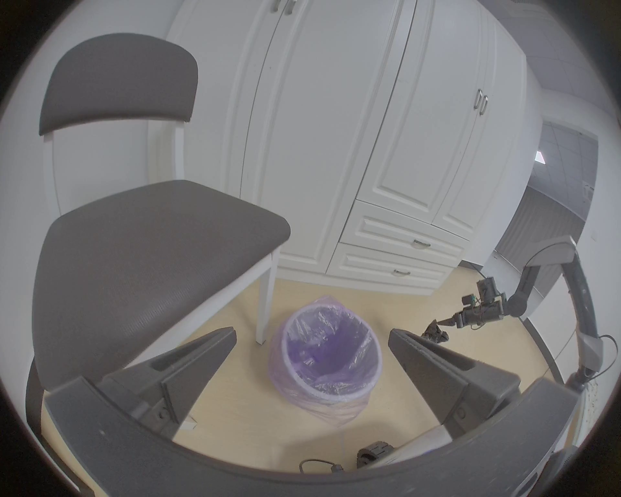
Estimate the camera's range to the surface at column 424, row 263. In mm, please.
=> 782
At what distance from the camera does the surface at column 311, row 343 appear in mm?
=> 354
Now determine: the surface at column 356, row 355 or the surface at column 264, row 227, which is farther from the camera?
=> surface at column 356, row 355
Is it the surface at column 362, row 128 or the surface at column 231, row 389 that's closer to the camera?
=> surface at column 231, row 389
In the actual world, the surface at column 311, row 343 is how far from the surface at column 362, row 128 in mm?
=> 625
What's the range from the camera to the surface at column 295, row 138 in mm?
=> 458
